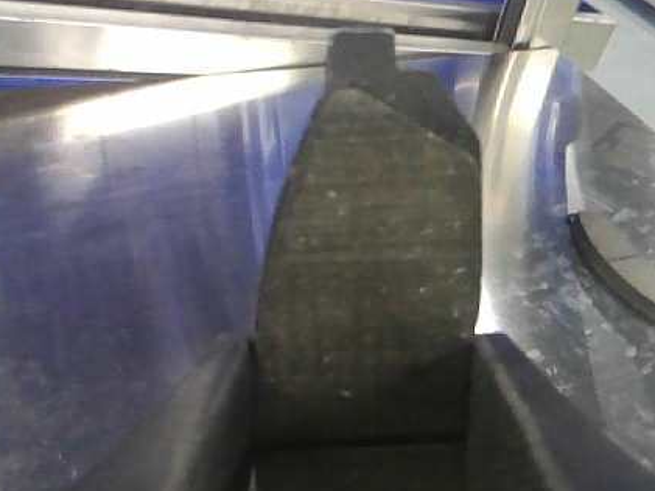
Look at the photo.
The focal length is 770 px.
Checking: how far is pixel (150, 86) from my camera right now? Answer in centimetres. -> 62 centimetres, roughly.
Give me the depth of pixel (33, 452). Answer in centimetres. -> 37 centimetres, roughly.
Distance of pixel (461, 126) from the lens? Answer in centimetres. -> 11 centimetres from the camera.
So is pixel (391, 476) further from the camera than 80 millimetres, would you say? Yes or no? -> yes
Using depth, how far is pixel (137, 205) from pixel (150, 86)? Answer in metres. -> Around 0.15 metres.
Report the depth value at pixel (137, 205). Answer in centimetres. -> Roughly 51 centimetres.
